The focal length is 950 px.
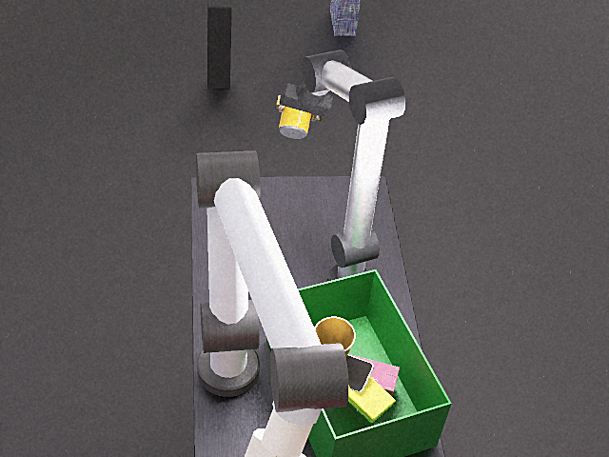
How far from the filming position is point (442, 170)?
366.9 centimetres

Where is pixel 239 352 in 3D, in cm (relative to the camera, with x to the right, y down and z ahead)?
(-14.1, 26.9, 204.8)

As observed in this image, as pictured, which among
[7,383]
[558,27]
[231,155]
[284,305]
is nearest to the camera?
[284,305]

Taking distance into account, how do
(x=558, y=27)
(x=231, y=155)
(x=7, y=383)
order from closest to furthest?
1. (x=231, y=155)
2. (x=7, y=383)
3. (x=558, y=27)

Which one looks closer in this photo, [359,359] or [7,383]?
[359,359]

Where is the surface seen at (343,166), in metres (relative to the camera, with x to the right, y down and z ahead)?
(0.148, -0.240, 3.645)

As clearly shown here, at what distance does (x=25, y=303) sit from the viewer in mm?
3081

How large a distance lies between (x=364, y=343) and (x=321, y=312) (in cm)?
13.0

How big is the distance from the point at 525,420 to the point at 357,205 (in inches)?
46.30

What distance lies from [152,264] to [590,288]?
1.524 metres

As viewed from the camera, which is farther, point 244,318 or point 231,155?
point 244,318

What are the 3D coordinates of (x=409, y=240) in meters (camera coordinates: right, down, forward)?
(0.378, 0.043, 3.403)

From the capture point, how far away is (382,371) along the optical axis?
208.5cm

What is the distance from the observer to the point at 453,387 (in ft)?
9.789

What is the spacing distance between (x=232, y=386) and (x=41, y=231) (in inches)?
57.68

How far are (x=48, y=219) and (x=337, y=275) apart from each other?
4.650ft

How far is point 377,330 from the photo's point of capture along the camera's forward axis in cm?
224.4

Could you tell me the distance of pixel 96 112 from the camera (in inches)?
147.60

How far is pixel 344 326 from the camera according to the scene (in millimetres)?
2032

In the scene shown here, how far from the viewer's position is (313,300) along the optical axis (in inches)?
85.26

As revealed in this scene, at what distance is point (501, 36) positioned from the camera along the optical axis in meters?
4.320

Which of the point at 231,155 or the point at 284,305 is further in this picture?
the point at 231,155

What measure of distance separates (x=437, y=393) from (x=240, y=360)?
0.432 m
